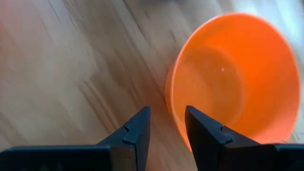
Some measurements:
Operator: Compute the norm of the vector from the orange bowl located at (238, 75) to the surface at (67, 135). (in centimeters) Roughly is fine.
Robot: 17 centimeters
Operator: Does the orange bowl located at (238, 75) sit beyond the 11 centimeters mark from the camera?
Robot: yep
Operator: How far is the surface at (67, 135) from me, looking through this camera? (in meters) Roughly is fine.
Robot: 0.12 meters
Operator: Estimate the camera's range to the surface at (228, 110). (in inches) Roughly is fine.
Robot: 6 inches
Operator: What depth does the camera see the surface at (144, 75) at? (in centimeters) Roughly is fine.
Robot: 14 centimeters
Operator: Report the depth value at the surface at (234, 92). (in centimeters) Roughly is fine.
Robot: 16 centimeters
